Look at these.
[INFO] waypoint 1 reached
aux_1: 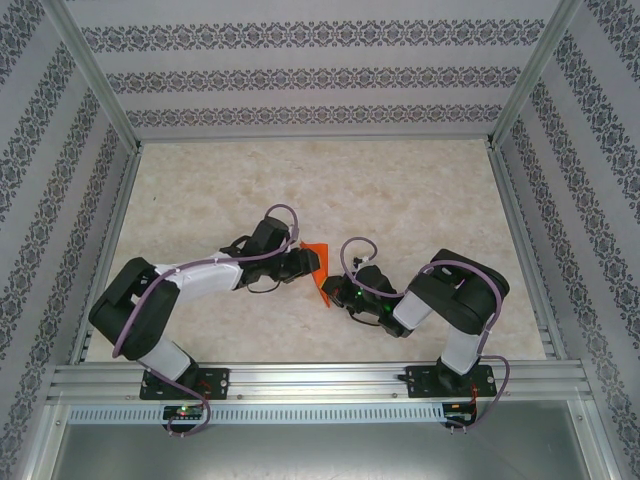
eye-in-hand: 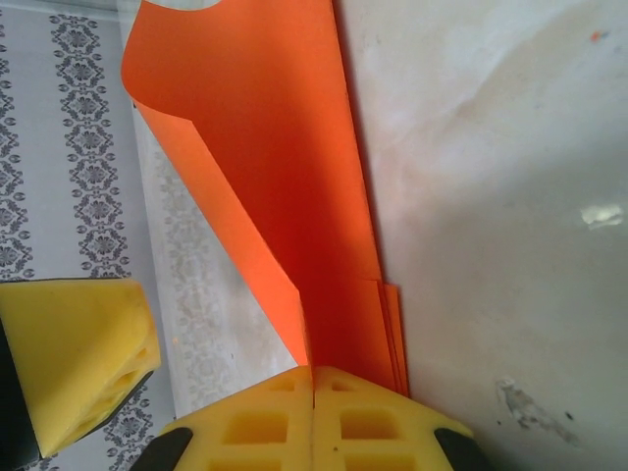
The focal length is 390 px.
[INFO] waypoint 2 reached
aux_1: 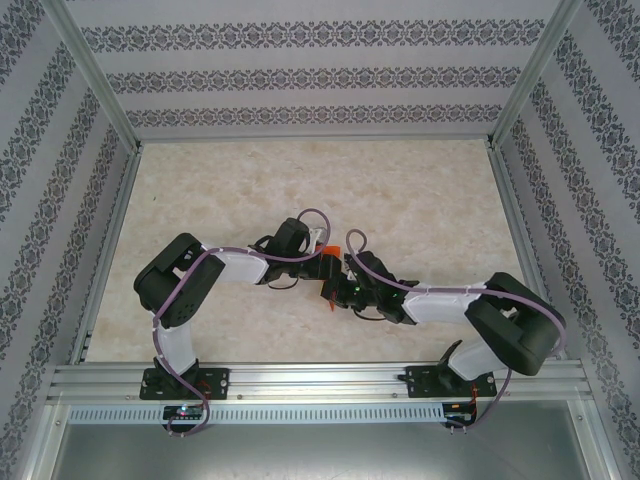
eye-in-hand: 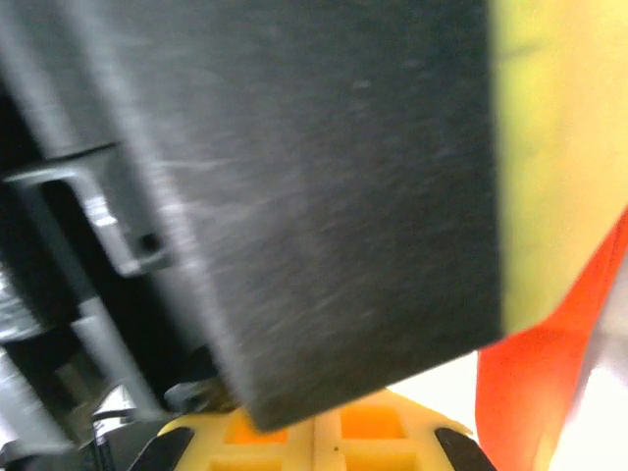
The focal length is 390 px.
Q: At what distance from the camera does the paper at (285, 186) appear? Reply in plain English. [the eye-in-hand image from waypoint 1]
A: I'd say 9.6 cm.
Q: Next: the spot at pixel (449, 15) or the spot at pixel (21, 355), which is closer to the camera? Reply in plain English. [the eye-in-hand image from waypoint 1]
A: The spot at pixel (449, 15) is closer to the camera.
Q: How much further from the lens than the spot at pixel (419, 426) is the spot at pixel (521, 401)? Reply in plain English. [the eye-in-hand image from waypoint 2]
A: The spot at pixel (521, 401) is farther by 5.1 cm.
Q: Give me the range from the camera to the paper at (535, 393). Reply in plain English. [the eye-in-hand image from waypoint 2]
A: It's about 11.0 cm away.
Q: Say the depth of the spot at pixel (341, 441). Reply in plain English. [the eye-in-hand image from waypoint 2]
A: Roughly 6.0 cm from the viewpoint.
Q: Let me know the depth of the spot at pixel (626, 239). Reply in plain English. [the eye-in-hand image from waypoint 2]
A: It's about 8.7 cm away.
